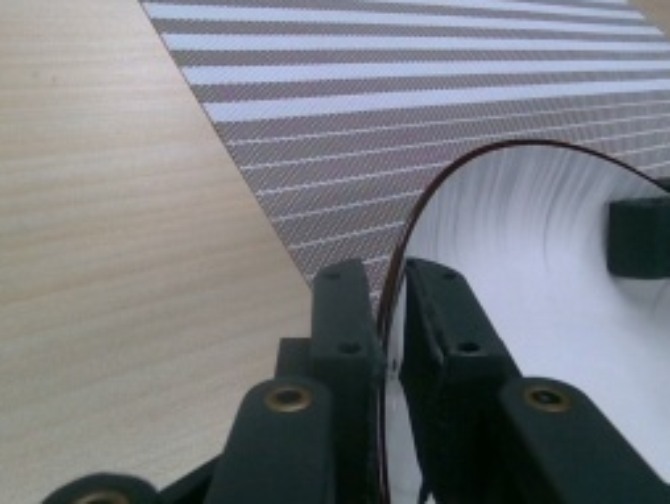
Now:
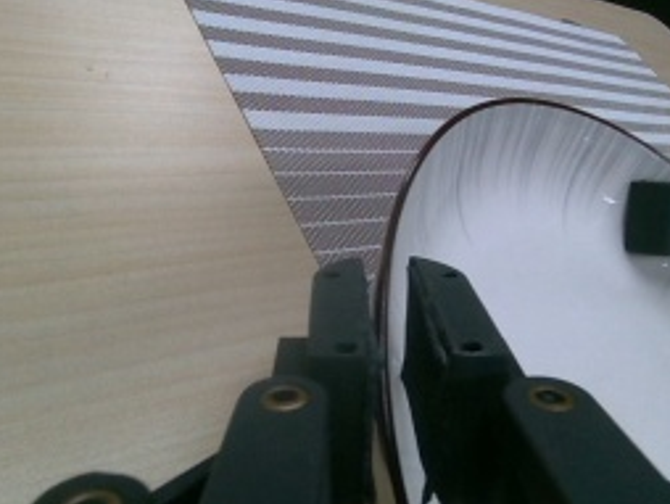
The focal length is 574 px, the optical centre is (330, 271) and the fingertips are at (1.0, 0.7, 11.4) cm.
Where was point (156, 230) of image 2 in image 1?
[115, 238]
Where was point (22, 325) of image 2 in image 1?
out of view
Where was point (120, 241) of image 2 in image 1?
[76, 254]
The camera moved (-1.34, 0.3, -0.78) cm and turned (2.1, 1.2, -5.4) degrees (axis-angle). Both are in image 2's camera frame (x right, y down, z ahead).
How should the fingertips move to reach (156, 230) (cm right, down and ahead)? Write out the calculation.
Match in image 1: (115, 238)
Lens distortion: small
With the camera's turn undone = (115, 238) rotated by (-2.1, -1.2, 5.4) degrees = (105, 238)
Disparity in x = 105 − 156 = -51 px
Pixels from centre = 105 − 330 = -225 px
Depth = (focal length × move right − pixels from centre × move ahead) / disparity = (574 × (-1.34) − (-225) × (-0.78)) / (-51) = (-769.16 − 175.5) / (-51) = -944.66 / (-51) = 18.5 cm
Right of the camera = (x − centre x) × depth / focal length = (156 − 330) × 18.5 / 574 = -5.6 cm
Down from the camera = (y − centre y) × depth / focal length = (230 − 271) × 18.5 / 574 = -1.3 cm
From the fingertips = (right, down, depth) − fingertips = (-5.6, -1.3, 18.5) − (1.0, 0.7, 11.4) = (-6.6, -2.0, 7.1) cm
Between the fingers? no
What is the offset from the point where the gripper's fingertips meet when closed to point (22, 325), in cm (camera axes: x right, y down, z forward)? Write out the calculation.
Match in image 1: out of view, so can't triangulate
Depth ≈ 14.6 cm
Right of the camera = (x − centre x) × depth / focal length = (22 − 330) × 14.6 / 574 = -7.8 cm
Down from the camera = (y − centre y) × depth / focal length = (325 − 271) × 14.6 / 574 = 1.4 cm
From the fingertips = (right, down, depth) − fingertips = (-7.8, 1.4, 14.6) − (1.0, 0.7, 11.4) = (-8.8, 0.7, 3.2) cm
Between the fingers? no
